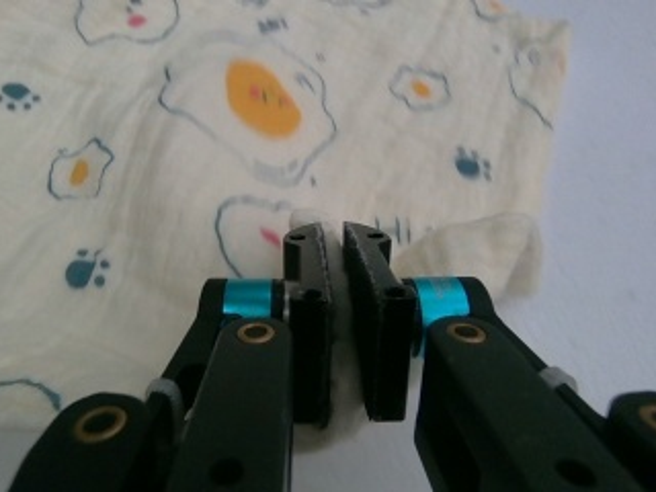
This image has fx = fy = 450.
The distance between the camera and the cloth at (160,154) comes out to 0.169m.
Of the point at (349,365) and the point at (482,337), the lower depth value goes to the point at (482,337).
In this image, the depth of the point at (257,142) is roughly 0.180m.
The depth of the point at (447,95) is 0.214m.
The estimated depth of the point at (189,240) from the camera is 0.151m.
